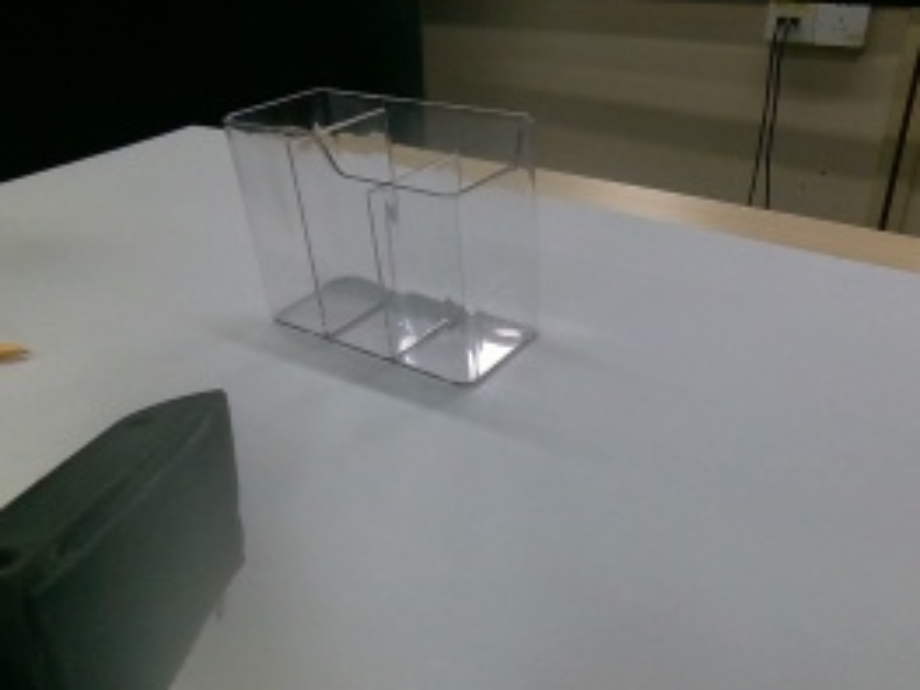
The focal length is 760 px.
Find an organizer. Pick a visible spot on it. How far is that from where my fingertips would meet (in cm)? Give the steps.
Where the fingertips would meet: pixel (580, 413), depth ≈ 11.2 cm
Organizer: pixel (414, 257), depth ≈ 29.9 cm
Forward = object depth - fingertip depth = 29.9 - 11.2 = 18.7 cm
Right of the fingertips ≈ -5.0 cm
Down from the fingertips ≈ -5.0 cm
Straight-line distance = √(forward² + right² + down²) = √(18.7² + (-5.0)² + (-5.0)²) = 20.0 cm
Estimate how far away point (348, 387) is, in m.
0.328
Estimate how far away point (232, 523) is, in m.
0.085
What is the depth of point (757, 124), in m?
1.467
